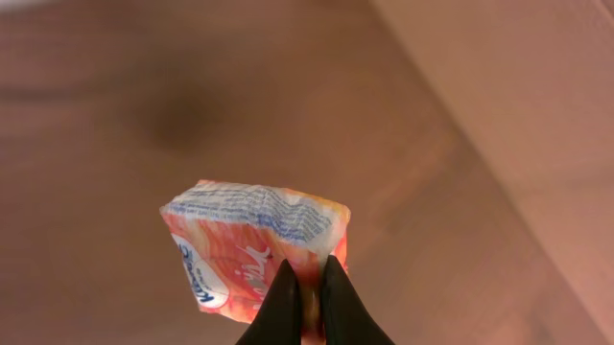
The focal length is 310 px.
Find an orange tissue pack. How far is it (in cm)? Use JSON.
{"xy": [244, 226], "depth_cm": 10.1}
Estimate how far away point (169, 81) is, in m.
0.281
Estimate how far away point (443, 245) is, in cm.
34.4
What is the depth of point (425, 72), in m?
0.374
